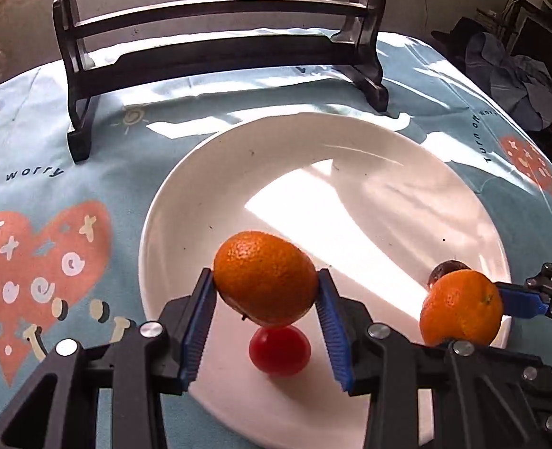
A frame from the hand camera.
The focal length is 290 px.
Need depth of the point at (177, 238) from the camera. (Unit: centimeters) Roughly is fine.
That's 17 cm.

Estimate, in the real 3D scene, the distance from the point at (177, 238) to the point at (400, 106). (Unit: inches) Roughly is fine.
Just about 12 in.

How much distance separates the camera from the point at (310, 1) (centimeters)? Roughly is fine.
25 cm, roughly.

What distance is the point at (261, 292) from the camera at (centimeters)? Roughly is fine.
Somewhere near 10 cm.

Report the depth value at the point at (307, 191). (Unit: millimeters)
About 225 mm.

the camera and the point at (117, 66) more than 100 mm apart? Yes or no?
yes

